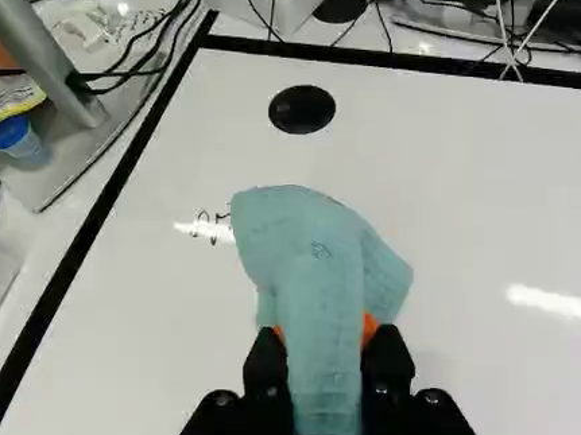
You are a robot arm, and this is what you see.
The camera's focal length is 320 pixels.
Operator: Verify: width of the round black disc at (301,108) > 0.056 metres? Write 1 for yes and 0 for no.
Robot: 1
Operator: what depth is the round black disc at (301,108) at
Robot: ~0.431 metres.
